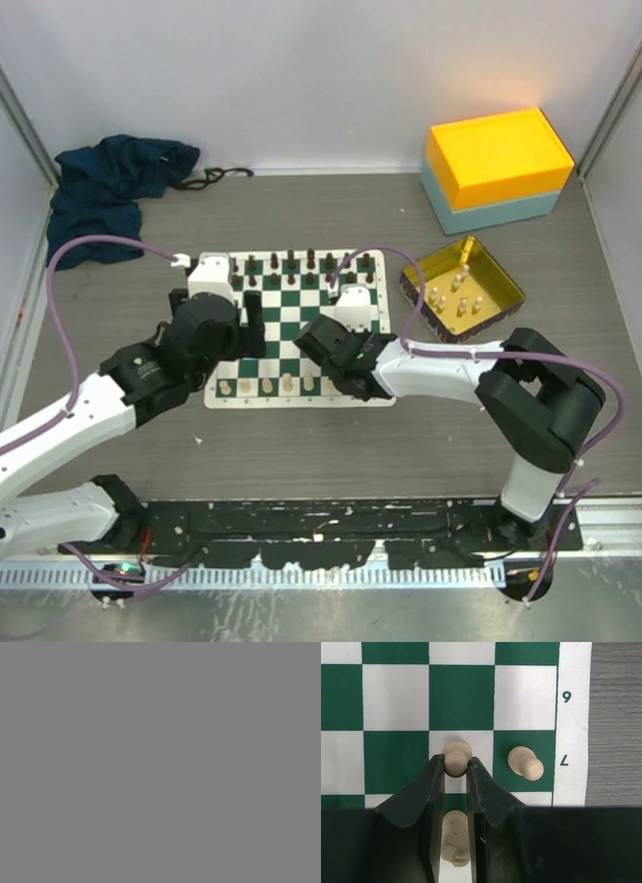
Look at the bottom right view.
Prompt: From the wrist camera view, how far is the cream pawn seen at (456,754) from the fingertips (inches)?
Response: 0.6 inches

